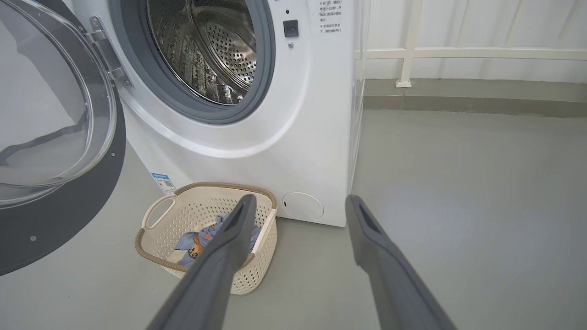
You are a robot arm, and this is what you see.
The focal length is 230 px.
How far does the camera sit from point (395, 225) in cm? ~57.4 centimeters.
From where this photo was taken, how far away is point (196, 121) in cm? ~50.9 centimeters.
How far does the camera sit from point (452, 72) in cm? ~109.8 centimeters.
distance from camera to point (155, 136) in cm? ~55.7 centimeters.
